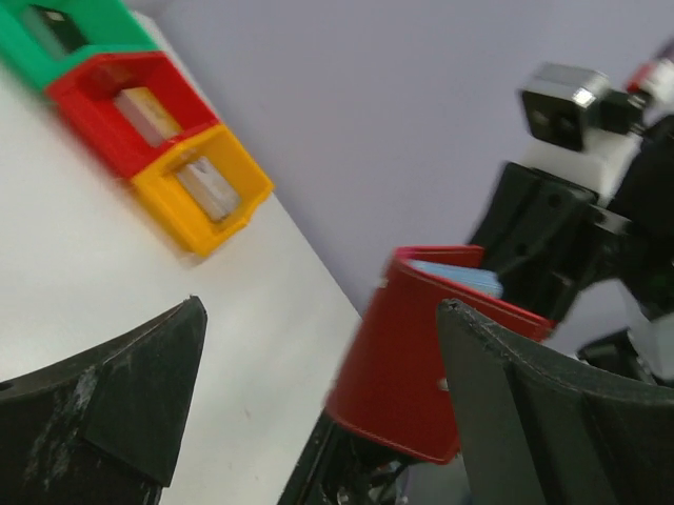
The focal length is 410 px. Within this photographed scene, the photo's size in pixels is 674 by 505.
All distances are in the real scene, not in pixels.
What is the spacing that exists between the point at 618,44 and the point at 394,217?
0.439 meters

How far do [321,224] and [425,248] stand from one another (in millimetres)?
621

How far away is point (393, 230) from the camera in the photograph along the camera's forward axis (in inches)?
31.31

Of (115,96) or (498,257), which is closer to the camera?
(498,257)

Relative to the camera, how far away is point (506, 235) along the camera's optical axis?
0.799 feet

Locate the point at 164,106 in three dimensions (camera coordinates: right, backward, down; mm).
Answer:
(-253, -592, -218)

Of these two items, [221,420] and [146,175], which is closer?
[221,420]

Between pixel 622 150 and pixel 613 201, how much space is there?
2.46 inches

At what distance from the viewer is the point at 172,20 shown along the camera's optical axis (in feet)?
2.546

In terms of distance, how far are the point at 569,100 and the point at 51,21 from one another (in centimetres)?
58.1

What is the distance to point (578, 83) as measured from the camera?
0.710 ft

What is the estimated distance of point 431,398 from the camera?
0.648ft

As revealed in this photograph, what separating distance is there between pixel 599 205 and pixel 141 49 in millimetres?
550

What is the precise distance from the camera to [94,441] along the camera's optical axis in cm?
8.0

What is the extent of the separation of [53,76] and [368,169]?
19.41 inches

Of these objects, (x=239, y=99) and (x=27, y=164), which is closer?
(x=27, y=164)

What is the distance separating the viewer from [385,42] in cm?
69.9

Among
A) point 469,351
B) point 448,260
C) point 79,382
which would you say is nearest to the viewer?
point 79,382

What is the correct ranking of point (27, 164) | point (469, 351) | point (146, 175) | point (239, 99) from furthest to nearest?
point (239, 99) > point (146, 175) > point (27, 164) > point (469, 351)

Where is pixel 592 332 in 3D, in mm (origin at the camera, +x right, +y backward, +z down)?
(474, -767, 142)

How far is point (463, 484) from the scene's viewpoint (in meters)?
0.811

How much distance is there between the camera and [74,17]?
537 millimetres

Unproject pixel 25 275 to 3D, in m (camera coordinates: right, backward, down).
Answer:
(-0.266, -0.345, 0.015)
